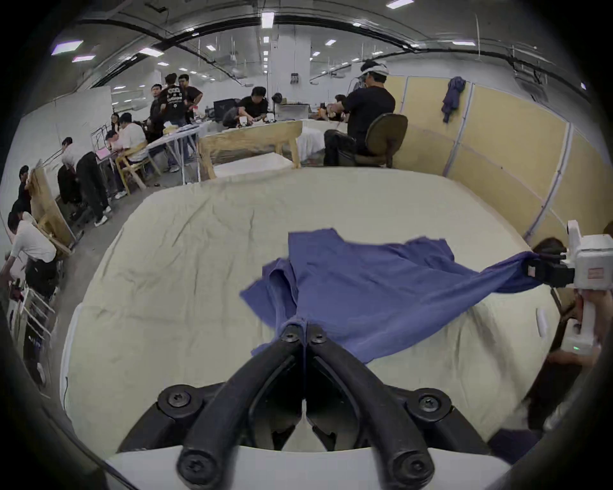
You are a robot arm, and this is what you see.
Say the depth of pixel (x=402, y=135). 1180mm or so.
From where this photo was taken, how far away is pixel (x=453, y=228)? Looks like 542mm.
Kindly provide the distance between pixel (x=342, y=205) and pixel (x=160, y=307). Looks like 602mm.
In this image, is pixel (x=191, y=374) over 100mm away from the camera? Write 1 for yes and 0 for no. 1
